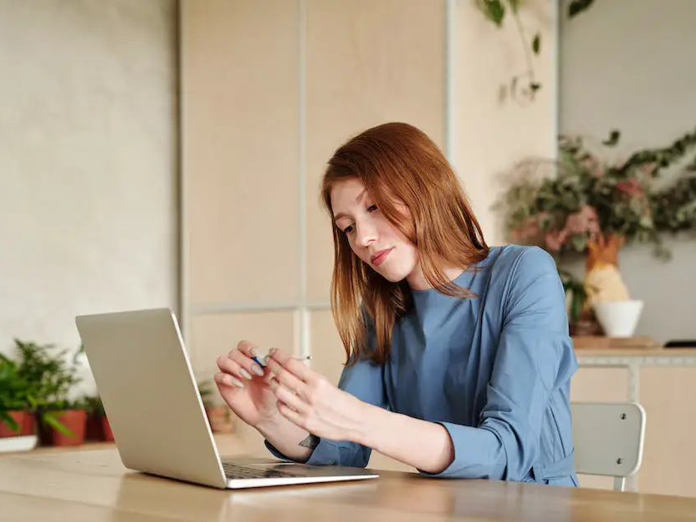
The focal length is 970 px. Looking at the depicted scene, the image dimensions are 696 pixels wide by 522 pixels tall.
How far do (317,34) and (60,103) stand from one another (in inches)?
42.6

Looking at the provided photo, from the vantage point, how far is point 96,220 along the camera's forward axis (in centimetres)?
402

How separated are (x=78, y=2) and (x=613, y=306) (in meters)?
2.47

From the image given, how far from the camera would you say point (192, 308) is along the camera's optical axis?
4253mm

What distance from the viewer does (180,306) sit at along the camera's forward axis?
4319 mm

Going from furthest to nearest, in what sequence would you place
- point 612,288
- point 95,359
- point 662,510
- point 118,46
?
point 118,46 → point 612,288 → point 95,359 → point 662,510

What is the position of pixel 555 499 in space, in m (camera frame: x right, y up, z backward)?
(0.25, -0.29, -1.18)

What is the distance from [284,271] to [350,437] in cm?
255

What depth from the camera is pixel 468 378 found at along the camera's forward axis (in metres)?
1.77

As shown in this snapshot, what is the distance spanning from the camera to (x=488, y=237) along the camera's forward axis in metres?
3.49

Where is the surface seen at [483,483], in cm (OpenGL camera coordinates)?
(19, -32, -139)

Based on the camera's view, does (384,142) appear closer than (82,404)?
Yes

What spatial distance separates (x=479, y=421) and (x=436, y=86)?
2.04 metres

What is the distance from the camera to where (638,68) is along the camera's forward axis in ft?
12.4

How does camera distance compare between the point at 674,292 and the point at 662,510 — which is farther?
the point at 674,292

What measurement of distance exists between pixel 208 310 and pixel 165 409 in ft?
9.20

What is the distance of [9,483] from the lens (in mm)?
1490

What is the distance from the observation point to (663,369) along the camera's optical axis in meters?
3.09

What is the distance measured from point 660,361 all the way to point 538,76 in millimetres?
1299

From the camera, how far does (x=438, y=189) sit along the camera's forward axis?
178cm

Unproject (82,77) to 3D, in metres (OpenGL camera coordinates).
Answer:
(-1.10, 0.76, -3.99)

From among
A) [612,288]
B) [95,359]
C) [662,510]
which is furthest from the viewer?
[612,288]
